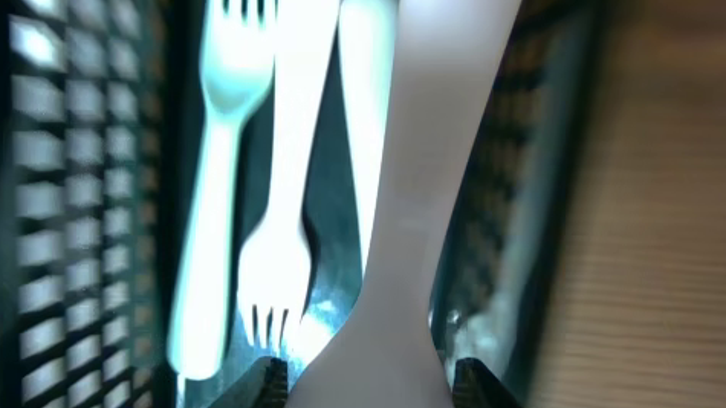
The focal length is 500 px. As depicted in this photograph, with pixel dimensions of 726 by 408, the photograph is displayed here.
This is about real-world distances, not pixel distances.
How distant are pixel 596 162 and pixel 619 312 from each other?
2.25 inches

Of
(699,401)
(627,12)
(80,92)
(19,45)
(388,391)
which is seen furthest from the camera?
(699,401)

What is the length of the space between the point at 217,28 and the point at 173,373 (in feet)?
0.443

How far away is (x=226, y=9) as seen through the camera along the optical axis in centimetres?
16.7

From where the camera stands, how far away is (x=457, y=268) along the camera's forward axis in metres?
0.185

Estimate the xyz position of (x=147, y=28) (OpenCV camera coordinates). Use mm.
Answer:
(-68, -56, 158)

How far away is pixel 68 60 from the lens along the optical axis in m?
0.126

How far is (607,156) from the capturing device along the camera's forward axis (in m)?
0.173

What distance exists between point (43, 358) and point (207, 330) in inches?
2.70

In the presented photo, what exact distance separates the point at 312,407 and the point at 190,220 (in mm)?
113

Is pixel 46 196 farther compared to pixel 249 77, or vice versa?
pixel 249 77

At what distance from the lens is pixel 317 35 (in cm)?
16.4

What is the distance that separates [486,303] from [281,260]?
79 mm

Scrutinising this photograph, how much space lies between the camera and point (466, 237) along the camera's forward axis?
0.182 metres

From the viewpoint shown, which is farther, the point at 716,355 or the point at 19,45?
the point at 716,355

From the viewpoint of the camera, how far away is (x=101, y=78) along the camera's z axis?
13.9 centimetres

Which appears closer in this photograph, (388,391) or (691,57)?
(388,391)

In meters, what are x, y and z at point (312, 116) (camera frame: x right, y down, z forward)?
(-0.017, -0.030, 0.171)

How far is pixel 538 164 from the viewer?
0.175m

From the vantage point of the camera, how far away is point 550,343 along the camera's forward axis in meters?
0.187

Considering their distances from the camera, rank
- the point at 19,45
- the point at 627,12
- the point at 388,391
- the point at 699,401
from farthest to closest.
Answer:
the point at 699,401, the point at 627,12, the point at 19,45, the point at 388,391

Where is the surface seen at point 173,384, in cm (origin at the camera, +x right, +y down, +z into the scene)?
(-7.7, 7.4, 20.1)

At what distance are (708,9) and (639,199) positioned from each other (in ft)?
0.213
